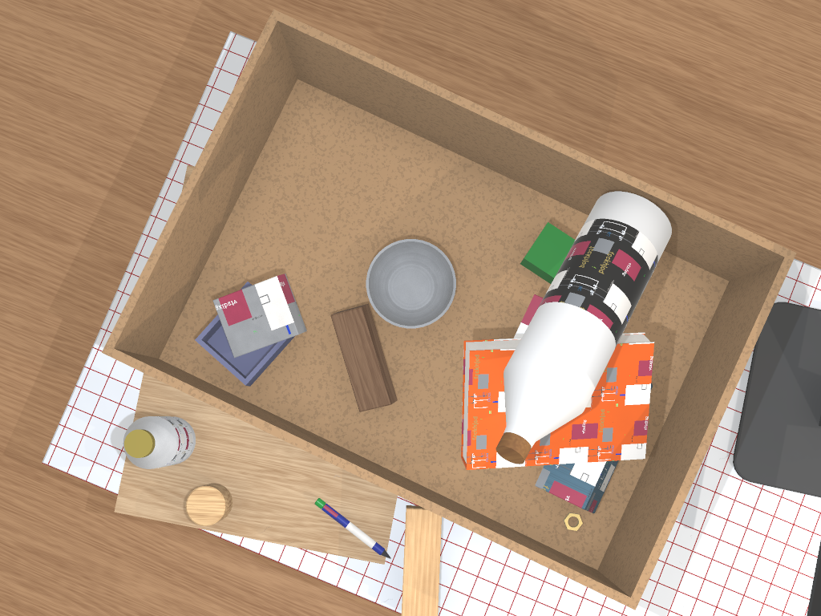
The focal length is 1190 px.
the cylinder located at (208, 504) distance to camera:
1.37 metres
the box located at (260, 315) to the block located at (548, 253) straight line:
0.34 metres
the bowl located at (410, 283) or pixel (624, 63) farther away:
Pixel (624, 63)
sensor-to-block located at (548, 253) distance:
1.40 metres
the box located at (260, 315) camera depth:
1.37 metres
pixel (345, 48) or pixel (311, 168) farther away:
Pixel (311, 168)
